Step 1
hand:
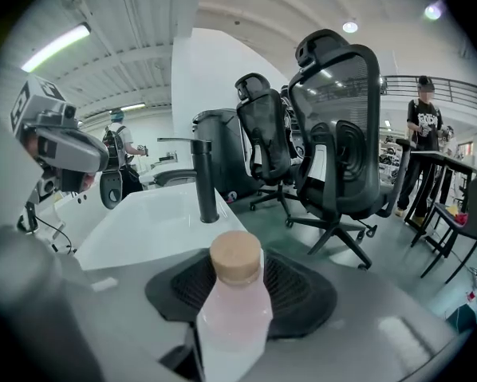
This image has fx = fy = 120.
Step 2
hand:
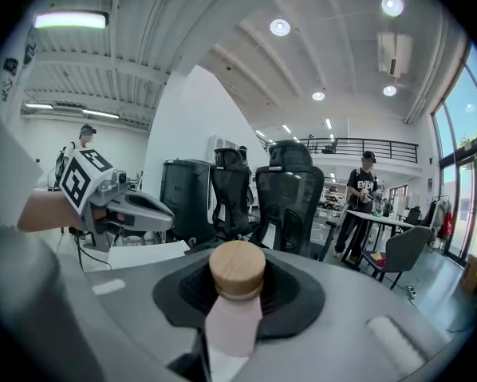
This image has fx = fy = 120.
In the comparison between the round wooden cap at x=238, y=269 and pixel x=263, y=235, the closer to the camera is the round wooden cap at x=238, y=269.
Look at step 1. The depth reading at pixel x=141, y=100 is 2.53 m.
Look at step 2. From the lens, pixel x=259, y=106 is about 5.60 m away.
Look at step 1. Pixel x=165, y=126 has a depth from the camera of 3.53 m.
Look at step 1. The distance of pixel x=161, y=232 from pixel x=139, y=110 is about 5.03 m.
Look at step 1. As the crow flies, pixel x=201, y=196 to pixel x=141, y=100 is 4.64 m.
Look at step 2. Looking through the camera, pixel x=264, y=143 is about 6.26 m away.
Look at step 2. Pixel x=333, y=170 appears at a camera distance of 4.40 m.
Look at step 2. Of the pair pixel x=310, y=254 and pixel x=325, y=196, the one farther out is pixel x=325, y=196.
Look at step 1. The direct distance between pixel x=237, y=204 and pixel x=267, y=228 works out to 0.49 m.
